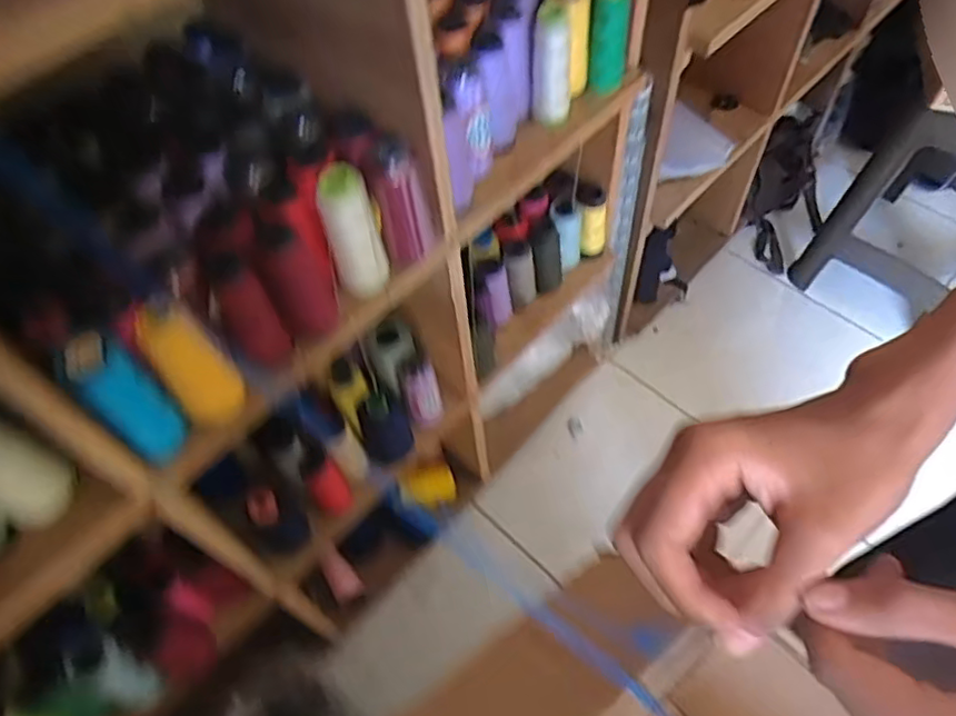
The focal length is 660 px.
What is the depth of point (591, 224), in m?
0.942
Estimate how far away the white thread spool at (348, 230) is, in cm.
55.7
